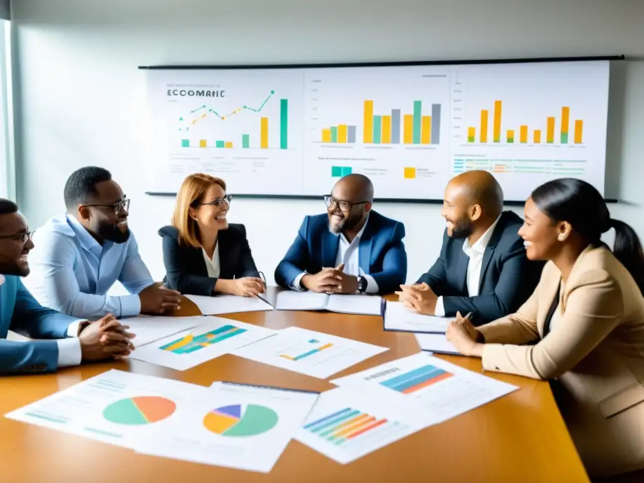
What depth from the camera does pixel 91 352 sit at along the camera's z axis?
1.69 meters

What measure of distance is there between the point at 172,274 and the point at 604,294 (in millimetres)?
1858

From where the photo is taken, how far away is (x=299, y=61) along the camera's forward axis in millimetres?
4117

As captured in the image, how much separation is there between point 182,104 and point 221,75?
1.20 feet

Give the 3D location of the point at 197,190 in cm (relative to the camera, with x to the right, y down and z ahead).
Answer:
(-60, -24, 283)

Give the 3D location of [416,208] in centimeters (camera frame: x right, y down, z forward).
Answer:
(66, -23, 410)

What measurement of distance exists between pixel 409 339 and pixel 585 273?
60cm

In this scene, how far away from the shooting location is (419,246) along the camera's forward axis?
4.12 metres

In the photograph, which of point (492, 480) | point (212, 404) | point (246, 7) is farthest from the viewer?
point (246, 7)

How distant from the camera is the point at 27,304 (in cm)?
205

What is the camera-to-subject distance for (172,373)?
5.34 feet

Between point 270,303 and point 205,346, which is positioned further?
point 270,303

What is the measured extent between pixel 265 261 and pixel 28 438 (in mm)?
3119

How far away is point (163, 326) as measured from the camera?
6.91ft

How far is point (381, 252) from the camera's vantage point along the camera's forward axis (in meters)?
2.99

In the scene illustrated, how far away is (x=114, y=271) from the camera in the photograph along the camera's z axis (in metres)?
2.58

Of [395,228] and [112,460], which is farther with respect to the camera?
[395,228]

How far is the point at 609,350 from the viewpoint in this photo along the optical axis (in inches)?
69.4

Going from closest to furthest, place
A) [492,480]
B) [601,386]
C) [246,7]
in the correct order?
[492,480] → [601,386] → [246,7]

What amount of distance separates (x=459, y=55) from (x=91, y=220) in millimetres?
2653

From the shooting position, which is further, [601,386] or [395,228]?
[395,228]

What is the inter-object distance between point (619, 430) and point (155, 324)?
5.04 feet

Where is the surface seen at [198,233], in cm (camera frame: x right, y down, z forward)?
(-61, -4, 292)
